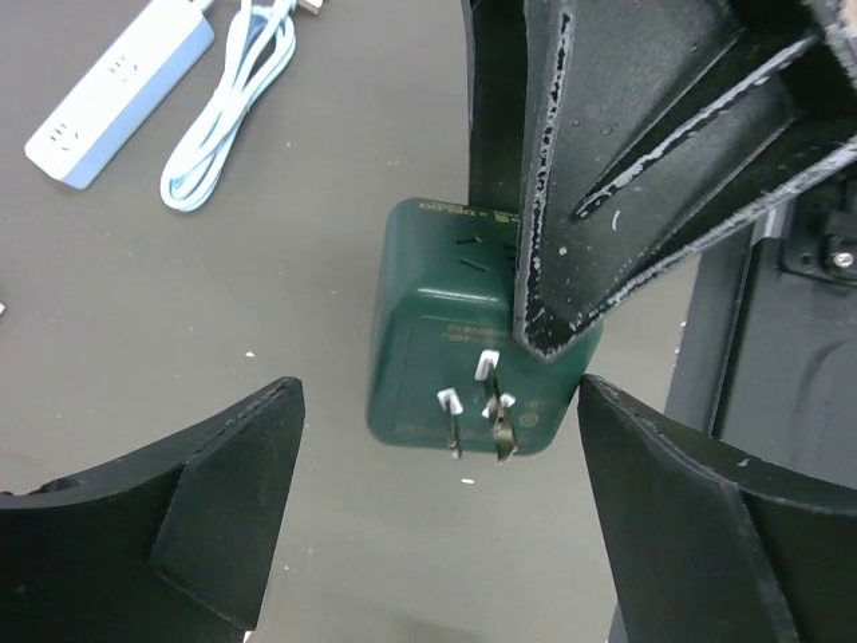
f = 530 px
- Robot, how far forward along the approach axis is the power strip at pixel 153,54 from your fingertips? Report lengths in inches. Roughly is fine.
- 13 in.
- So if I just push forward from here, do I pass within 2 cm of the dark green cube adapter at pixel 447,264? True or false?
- False.
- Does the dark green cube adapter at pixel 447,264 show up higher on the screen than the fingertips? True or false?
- True.
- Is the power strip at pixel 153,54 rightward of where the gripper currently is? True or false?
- False.
